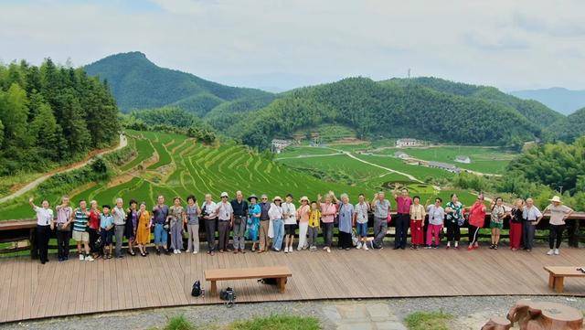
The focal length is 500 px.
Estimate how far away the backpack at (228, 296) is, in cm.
777.0
